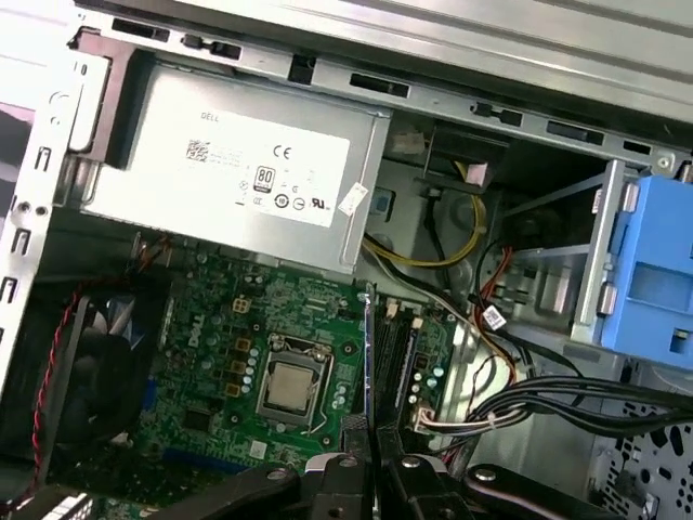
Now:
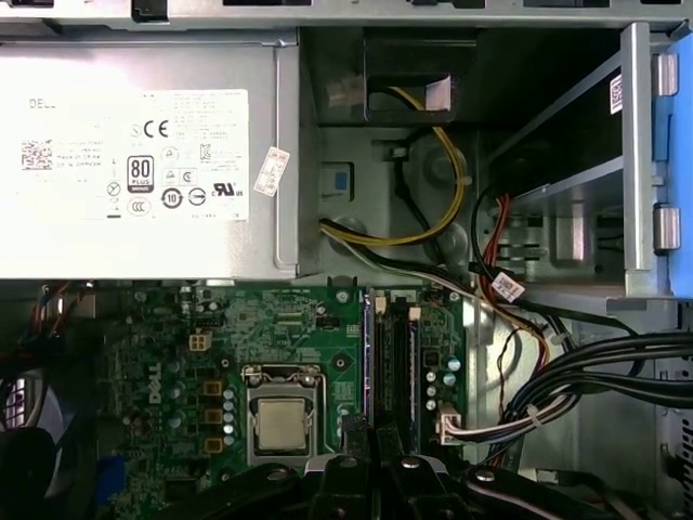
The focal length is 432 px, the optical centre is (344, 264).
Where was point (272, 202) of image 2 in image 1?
[348, 219]
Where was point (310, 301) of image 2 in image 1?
[335, 294]
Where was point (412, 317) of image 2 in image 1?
[414, 326]
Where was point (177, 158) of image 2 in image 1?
[291, 175]
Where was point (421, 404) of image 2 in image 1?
[406, 396]
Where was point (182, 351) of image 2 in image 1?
[225, 309]
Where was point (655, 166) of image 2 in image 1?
[610, 256]
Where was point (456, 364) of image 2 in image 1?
[440, 372]
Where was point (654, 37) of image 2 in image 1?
[629, 171]
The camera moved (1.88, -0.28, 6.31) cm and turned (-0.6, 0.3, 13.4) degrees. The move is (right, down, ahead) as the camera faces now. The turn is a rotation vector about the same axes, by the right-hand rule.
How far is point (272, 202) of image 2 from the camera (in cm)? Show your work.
Same point in image 1: (348, 219)
Lens distortion: small
Corrected for the turn = (348, 219) rotated by (0.6, -0.3, -13.4) degrees = (335, 215)
Shift in x = 335 − 272 = 63 px
Pixels from centre = 335 − 344 = -9 px
Depth = (focal length × move right − pixels from centre × move ahead) ÷ shift = (432 × 1.88 − (-9) × 6.31) ÷ 63 = (812.16 − (-56.79)) ÷ 63 = 868.95 ÷ 63 = 13.8 cm
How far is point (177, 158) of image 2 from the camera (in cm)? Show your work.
Same point in image 1: (291, 175)
Lens distortion: small
Corrected for the turn = (291, 175) rotated by (0.6, -0.3, -13.4) degrees = (269, 185)
Shift in x = 269 − 177 = 92 px
Pixels from centre = 269 − 344 = -75 px
Depth = (focal length × move right − pixels from centre × move ahead) ÷ shift = (432 × 1.88 − (-75) × 6.31) ÷ 92 = (812.16 − (-473.25)) ÷ 92 = 1285.41 ÷ 92 = 14.0 cm
